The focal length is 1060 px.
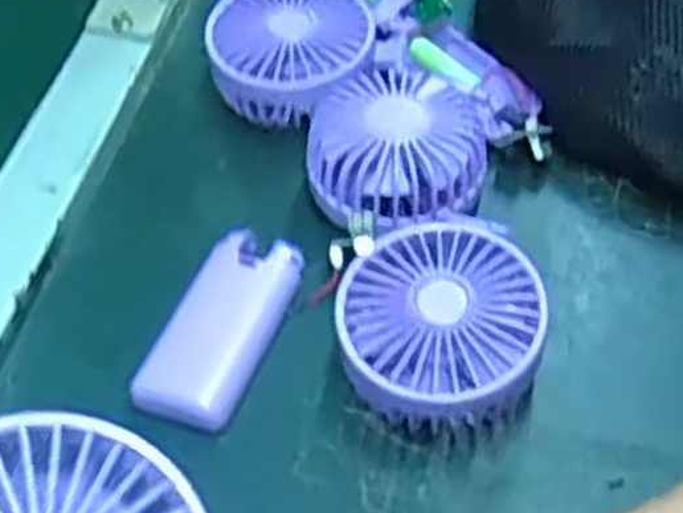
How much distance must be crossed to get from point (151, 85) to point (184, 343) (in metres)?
0.183

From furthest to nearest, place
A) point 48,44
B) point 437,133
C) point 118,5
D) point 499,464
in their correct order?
1. point 48,44
2. point 118,5
3. point 437,133
4. point 499,464

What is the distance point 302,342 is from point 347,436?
0.051m

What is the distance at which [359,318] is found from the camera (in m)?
0.447

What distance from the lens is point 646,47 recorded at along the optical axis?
49.8 centimetres

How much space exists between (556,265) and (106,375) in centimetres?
21.1

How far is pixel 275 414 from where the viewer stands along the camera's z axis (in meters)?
0.472

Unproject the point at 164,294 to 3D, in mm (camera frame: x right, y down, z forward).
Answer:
(-83, 17, 523)

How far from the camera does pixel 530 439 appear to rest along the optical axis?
455 mm

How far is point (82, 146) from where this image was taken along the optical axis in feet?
1.844

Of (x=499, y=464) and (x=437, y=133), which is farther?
(x=437, y=133)

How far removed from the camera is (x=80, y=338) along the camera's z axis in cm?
50.5

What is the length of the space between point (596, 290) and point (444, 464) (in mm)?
113

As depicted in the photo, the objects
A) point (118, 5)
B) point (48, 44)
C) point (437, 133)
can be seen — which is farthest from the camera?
point (48, 44)

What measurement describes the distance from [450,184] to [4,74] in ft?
2.583

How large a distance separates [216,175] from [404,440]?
184 millimetres

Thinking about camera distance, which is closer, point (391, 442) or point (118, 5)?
point (391, 442)

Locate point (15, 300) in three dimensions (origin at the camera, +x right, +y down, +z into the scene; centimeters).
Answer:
(-14.6, 1.8, 50.5)

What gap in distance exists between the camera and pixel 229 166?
0.566 m

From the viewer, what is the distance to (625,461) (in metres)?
0.452

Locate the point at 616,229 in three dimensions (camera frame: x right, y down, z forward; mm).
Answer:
(137, -13, 519)

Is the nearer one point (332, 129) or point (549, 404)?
point (549, 404)

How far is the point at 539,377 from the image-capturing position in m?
0.467
